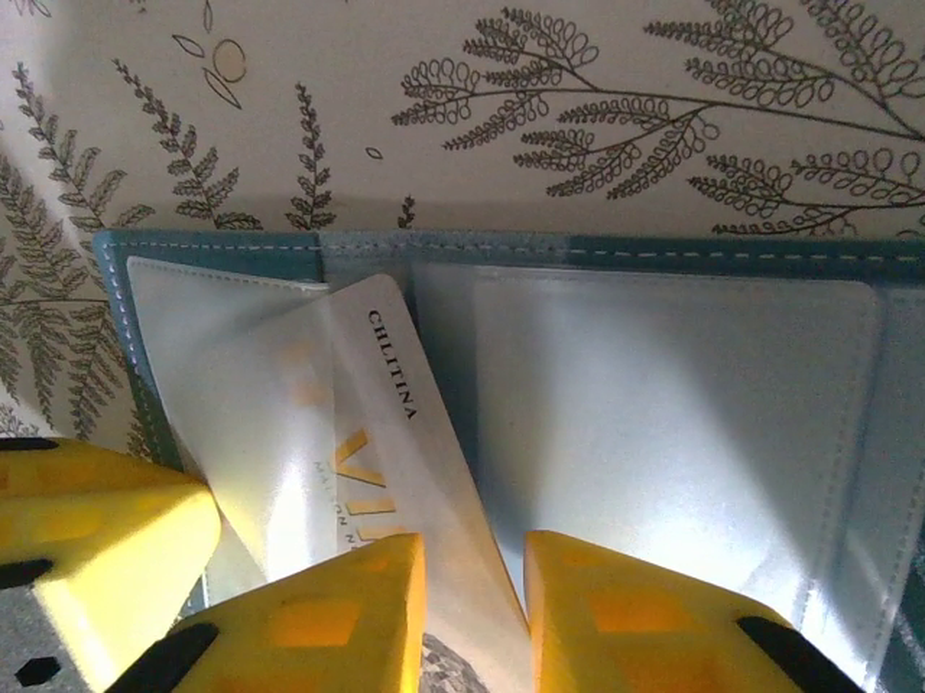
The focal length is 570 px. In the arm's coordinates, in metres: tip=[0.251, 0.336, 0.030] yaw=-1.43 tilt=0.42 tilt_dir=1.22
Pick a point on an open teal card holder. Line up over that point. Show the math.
Open teal card holder: pixel (649, 417)
Spot straight below the gripper: (485, 542)
Error right in the image ~ 0.026 m
Error up in the image ~ 0.024 m
Image right, in the arm's axes = (cos(yaw), sin(yaw)) = (cos(-1.43), sin(-1.43)) = (0.140, -0.990)
Image up, in the arm's axes = (-sin(yaw), cos(yaw)) = (0.990, 0.140)
Move = error right * image right + error up * image up = 0.026 * (0.140, -0.990) + 0.024 * (0.990, 0.140) = (0.027, -0.022) m
Goal = tip + move = (0.251, 0.336) + (0.027, -0.022) = (0.278, 0.314) m
Length of the move = sqrt(0.027**2 + (-0.022)**2) = 0.035 m
Lined up already (within 0.02 m)? 0.035 >= 0.02, so no
